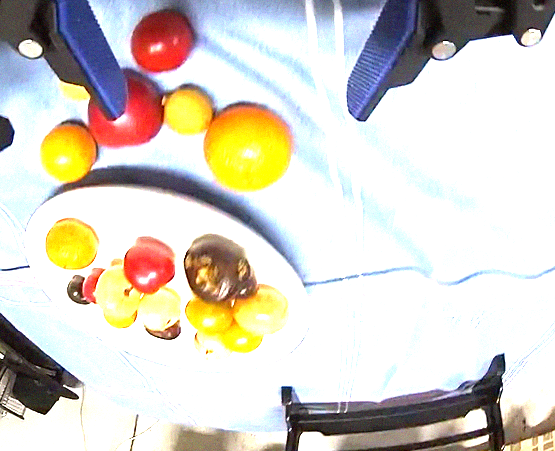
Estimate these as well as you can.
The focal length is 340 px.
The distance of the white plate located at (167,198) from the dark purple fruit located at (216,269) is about 0.06 metres.
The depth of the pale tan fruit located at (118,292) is 0.25 metres.
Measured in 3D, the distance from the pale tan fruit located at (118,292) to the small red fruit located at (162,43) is 0.20 metres.
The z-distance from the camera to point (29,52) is 0.06 metres.
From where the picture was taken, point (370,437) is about 0.96 metres away.
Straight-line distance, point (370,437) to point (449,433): 0.29 metres.
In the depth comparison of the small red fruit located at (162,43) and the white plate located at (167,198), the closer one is the small red fruit.
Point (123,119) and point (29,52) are 0.09 metres apart.
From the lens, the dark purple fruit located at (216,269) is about 0.22 metres away.
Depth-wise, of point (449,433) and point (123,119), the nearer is point (123,119).
